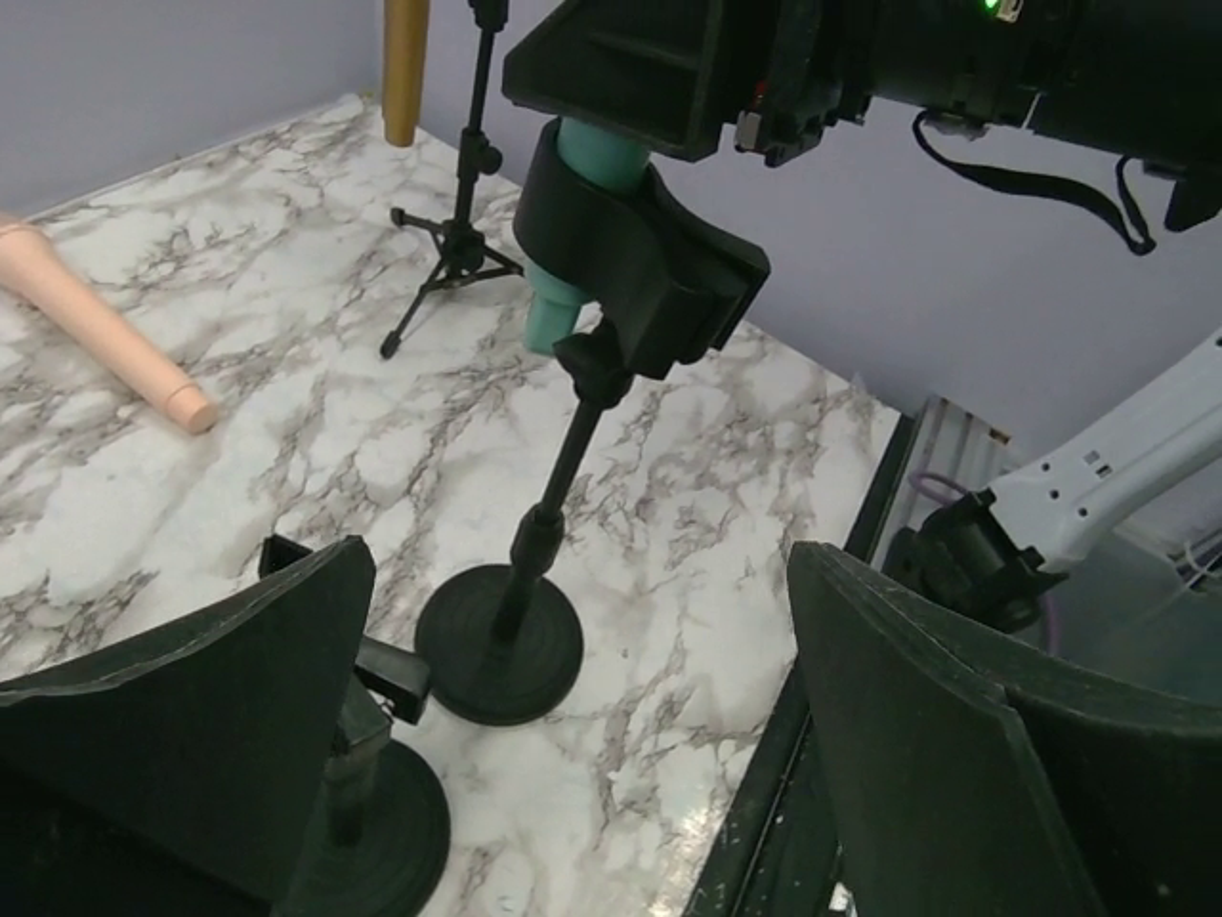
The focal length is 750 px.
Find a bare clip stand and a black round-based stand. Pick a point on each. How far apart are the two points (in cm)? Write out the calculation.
Bare clip stand: at (464, 249), depth ≈ 64.7 cm
Black round-based stand: at (489, 679), depth ≈ 45.8 cm
Offset across the image ≈ 32.3 cm
Depth offset = 64.7 - 45.8 = 18.9 cm
Straight-line distance = sqrt(offset across the image^2 + depth offset^2) = sqrt(32.3^2 + 18.9^2) = 37.4 cm
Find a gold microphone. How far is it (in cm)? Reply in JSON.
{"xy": [413, 29], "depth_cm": 56.0}
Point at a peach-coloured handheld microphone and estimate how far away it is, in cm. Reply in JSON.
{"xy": [35, 276], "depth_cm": 52.9}
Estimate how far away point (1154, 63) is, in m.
0.165
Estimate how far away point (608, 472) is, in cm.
61.2
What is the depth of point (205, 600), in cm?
45.7
